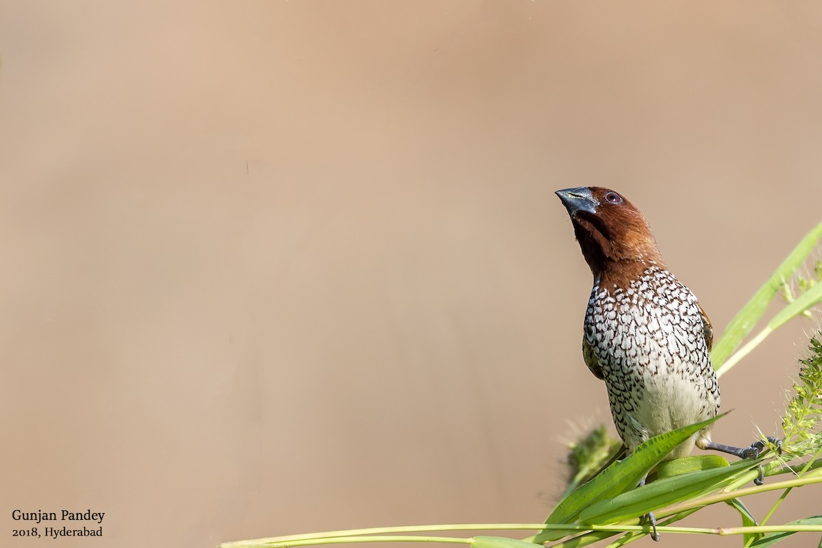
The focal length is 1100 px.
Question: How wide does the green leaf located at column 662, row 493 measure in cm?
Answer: 0.7 cm

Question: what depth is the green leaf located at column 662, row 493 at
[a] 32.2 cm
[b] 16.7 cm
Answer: [a]

